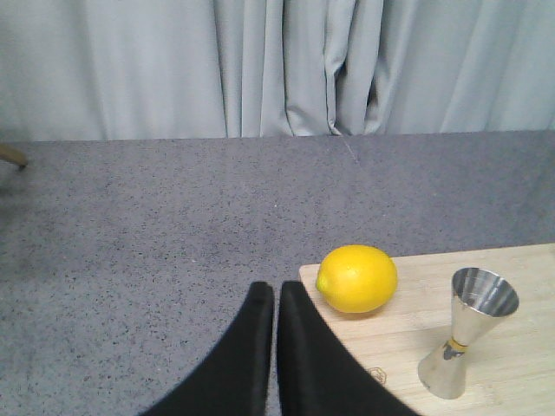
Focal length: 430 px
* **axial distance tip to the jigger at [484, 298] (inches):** 7.0
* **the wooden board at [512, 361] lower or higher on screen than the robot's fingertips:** lower
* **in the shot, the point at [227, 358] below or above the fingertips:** below
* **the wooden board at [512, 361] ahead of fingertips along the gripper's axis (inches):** 8.8
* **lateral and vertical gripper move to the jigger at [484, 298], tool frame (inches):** right by 6.2; down by 4.7
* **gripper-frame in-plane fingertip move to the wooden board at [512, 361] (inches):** right by 8.8; down by 8.7
